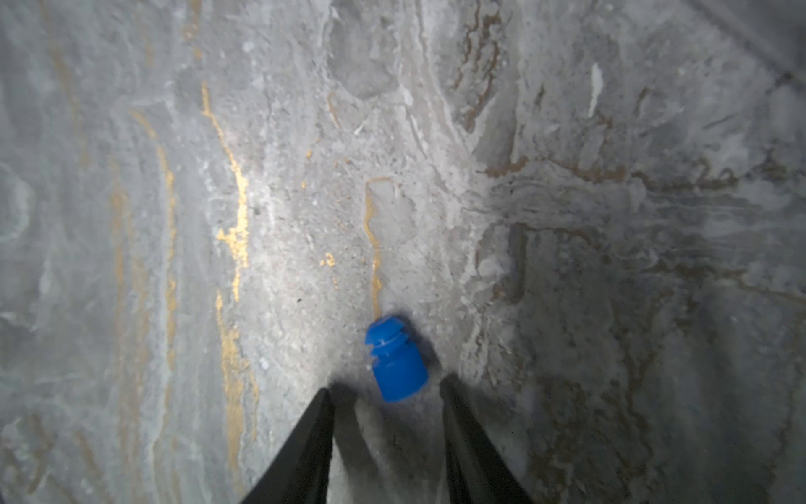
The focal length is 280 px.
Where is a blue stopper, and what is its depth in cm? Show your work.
Pixel: (399, 368)
Opposite edges: (372, 366), (417, 349)
Size in pixels = √((417 - 372)² + (366 - 349)²) = 48 px
Real size ≈ 1.5 cm
Distance = focal length × real size / size in pixels = 280 × 1.5 / 48 = 8.8 cm
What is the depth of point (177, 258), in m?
0.09
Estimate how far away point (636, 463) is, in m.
0.10
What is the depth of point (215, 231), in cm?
9.3
